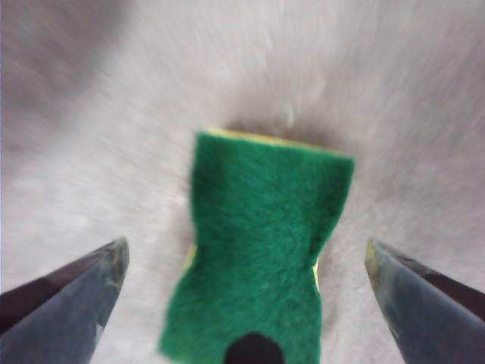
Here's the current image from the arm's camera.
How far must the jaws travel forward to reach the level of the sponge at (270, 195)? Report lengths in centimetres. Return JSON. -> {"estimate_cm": 1.4}
